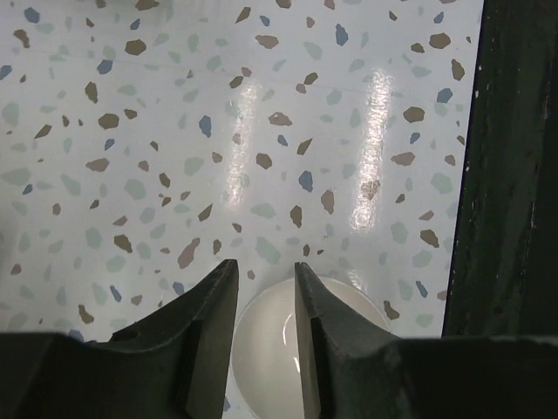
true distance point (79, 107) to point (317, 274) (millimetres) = 263
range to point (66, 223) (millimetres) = 305
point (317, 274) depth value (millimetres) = 303
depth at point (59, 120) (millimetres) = 306
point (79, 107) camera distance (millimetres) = 306
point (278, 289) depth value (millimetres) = 280
